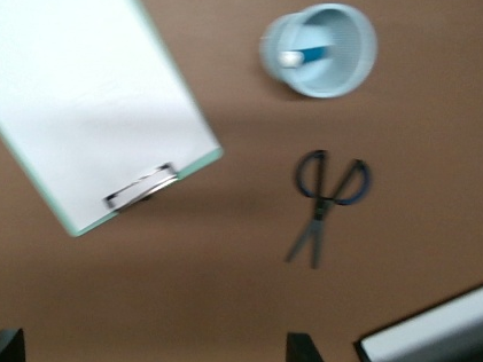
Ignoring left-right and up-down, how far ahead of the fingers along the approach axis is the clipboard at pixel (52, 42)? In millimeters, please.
Measured along the approach axis, the fingertips are short of the clipboard at pixel (52, 42) by 372 mm.
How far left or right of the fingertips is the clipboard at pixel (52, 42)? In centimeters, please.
In the left-right direction, the clipboard at pixel (52, 42) is displaced from the claw by 14.4 cm to the left.
